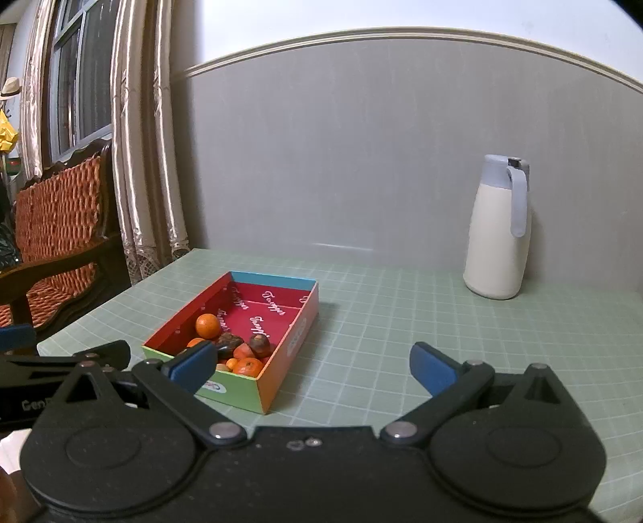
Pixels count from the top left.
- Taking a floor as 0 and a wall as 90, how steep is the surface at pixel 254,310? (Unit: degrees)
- 1 degree
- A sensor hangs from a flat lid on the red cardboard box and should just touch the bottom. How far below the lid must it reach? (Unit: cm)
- 5.4 cm
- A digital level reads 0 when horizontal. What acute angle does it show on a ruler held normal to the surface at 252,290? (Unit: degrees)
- 4 degrees
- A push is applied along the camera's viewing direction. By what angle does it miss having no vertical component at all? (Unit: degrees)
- 22 degrees
